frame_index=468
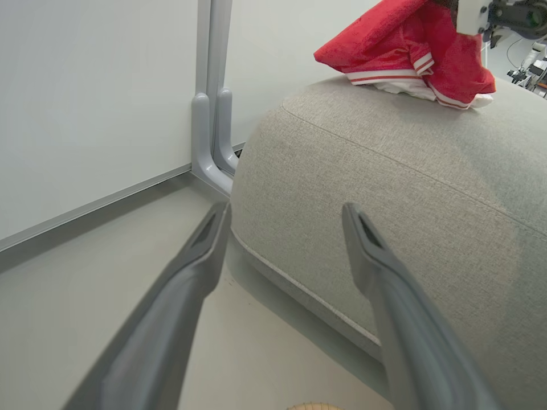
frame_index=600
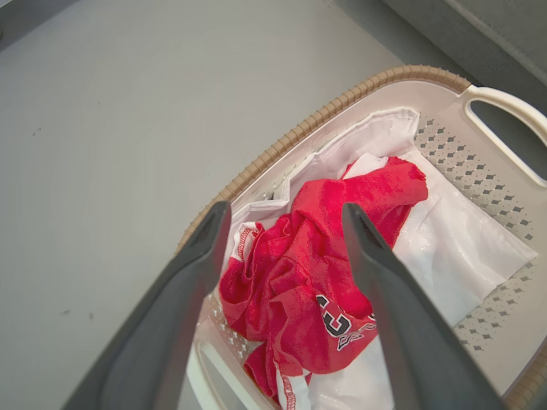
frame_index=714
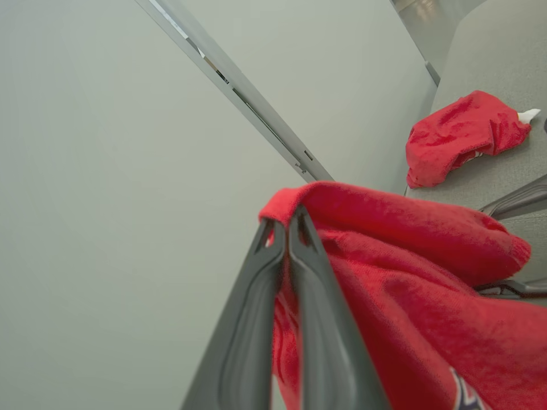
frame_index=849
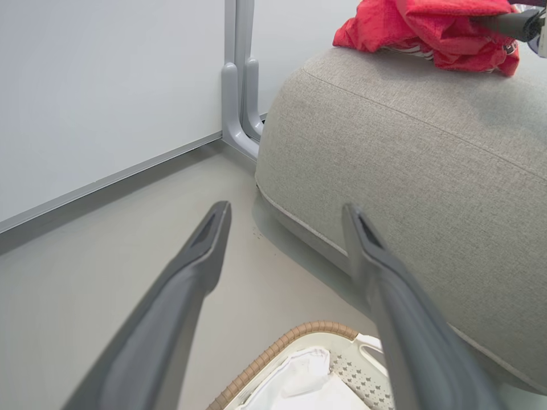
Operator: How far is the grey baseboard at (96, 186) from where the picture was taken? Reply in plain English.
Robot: Looks like 19.4 inches.
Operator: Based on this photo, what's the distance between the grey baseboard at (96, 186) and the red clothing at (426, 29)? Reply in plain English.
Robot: Looks like 21.5 inches.
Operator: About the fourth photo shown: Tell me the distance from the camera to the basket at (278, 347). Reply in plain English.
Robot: It's roughly 10.6 inches from the lens.
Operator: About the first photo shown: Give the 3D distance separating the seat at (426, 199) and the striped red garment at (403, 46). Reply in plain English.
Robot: It comes to 7.6 inches.
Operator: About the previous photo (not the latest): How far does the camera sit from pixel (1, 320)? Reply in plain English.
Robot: 13.2 inches or so.
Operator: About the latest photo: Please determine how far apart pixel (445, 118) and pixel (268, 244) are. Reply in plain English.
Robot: I get 13.7 inches.
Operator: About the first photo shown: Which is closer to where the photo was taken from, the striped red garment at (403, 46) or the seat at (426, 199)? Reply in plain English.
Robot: That's the seat.
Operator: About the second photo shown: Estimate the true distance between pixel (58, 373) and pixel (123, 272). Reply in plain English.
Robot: It's about 5.0 inches.
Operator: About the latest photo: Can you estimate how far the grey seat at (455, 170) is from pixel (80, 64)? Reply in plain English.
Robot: roughly 19.1 inches
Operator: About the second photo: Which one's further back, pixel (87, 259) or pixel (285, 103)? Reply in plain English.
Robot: Probably pixel (285, 103).
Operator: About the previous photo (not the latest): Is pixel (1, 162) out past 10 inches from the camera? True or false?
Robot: True.
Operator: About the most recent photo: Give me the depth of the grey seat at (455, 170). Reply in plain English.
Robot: About 11.2 inches from the camera.
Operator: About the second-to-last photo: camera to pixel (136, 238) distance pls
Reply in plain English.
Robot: Pixel (136, 238) sits about 18.1 inches away.
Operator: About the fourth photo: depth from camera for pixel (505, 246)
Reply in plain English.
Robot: Pixel (505, 246) sits about 10.3 inches away.
